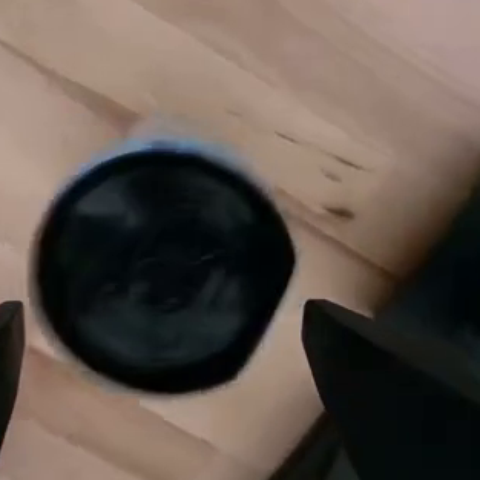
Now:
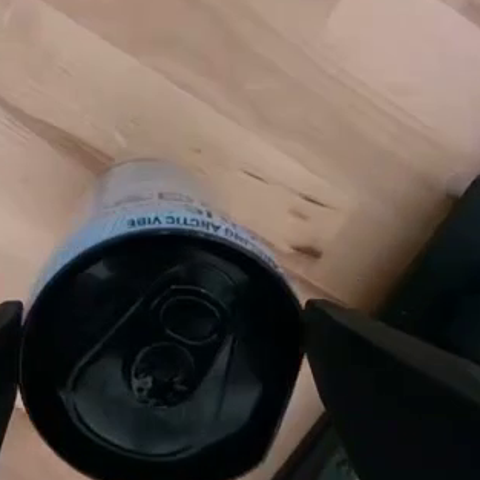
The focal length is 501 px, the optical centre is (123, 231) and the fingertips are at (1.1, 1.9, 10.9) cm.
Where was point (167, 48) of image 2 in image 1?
[204, 14]
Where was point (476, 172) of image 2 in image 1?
out of view
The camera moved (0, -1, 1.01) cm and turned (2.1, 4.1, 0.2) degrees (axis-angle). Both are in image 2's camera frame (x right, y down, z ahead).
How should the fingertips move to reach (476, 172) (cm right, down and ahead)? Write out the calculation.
Match in image 1: out of view, so can't triangulate
Depth ≈ 24.0 cm
Right of the camera ≈ 17.1 cm
Down from the camera ≈ -2.9 cm
From the fingertips = (right, down, depth) − fingertips = (17.1, -2.9, 24.0) − (1.1, 1.9, 10.9) = (16.0, -4.8, 13.1) cm
Between the fingers? no
